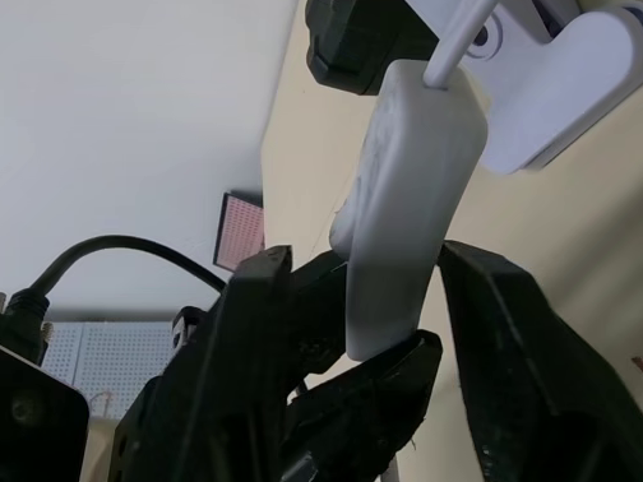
### Pixel column 611, row 235 is how far from the camera, in centimetres? Number only.
15.0

### How far does the switch at column 415, row 202 lie from the point of view of this shot, in centimetres? Number only.
7.8

### In three-dimensional space, how far apart are pixel column 318, row 422 and the switch at column 415, row 202, in centimetres? Number only.
4.9

### As seen in the photo, which lies farther from the camera: pixel column 625, row 61 or pixel column 318, row 422?
pixel column 625, row 61

### is pixel column 186, row 357 nearer to camera compared to pixel column 306, row 295
Yes

### If I drew a straight line from pixel column 394, row 244 to pixel column 462, row 160, how long would it be, in centimetres? Number only.
1.7

### What's the distance from my viewpoint to pixel column 394, row 244, in centimetres? Number only.
8.3

